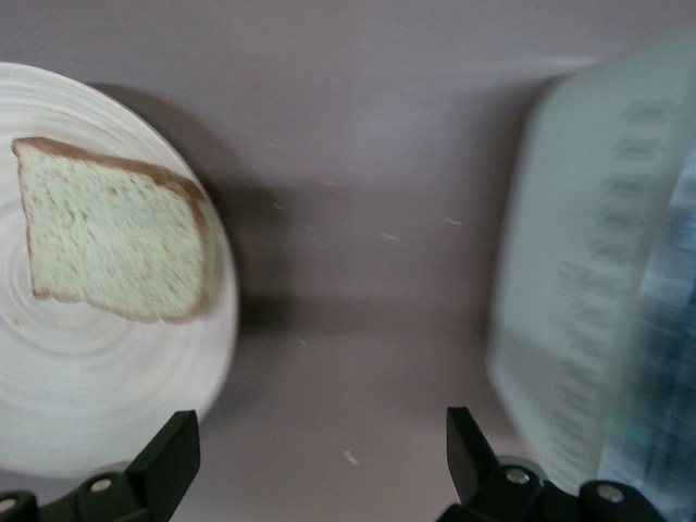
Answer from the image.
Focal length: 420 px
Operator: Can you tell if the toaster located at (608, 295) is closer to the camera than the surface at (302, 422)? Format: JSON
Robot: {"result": true}
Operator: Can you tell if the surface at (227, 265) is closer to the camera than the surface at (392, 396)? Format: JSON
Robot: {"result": true}
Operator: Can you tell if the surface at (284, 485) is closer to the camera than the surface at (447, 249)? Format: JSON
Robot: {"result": false}
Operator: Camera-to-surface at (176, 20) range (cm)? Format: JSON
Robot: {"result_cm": 28.4}
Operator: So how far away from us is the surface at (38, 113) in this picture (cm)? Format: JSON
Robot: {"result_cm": 27.8}
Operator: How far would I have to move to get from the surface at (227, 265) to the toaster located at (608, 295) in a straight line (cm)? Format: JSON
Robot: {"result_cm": 23.0}
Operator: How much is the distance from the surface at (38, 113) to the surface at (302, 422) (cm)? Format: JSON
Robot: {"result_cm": 29.6}
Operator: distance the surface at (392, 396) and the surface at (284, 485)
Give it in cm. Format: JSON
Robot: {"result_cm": 12.9}
